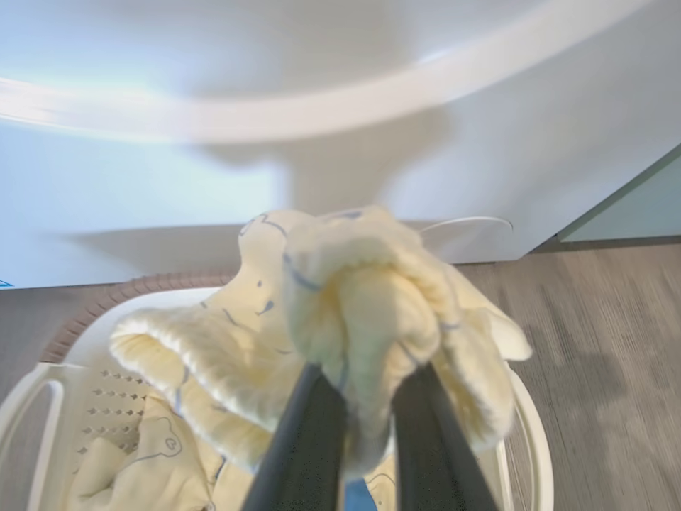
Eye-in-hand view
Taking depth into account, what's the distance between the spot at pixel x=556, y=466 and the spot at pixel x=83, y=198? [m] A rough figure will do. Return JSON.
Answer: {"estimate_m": 0.47}
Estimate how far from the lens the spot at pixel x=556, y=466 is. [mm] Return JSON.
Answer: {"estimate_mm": 336}
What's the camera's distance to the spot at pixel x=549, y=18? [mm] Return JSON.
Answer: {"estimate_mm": 129}
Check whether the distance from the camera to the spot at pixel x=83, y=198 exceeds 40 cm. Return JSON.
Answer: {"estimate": false}
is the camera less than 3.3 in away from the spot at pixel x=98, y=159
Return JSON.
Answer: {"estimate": false}
